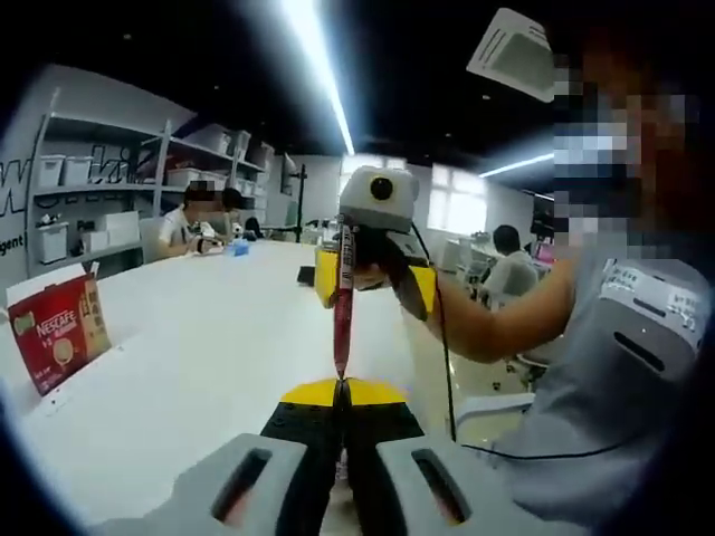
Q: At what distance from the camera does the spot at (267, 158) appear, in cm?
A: It's 436.7 centimetres away.
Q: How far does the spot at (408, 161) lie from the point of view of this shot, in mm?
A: It's 4746 millimetres away.
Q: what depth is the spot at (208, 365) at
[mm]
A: Estimated at 352 millimetres.
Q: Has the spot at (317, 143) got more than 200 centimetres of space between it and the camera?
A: yep
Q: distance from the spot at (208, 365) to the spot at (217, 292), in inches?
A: Somewhere around 16.2 inches.
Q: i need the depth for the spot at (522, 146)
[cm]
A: The depth is 285.2 centimetres.
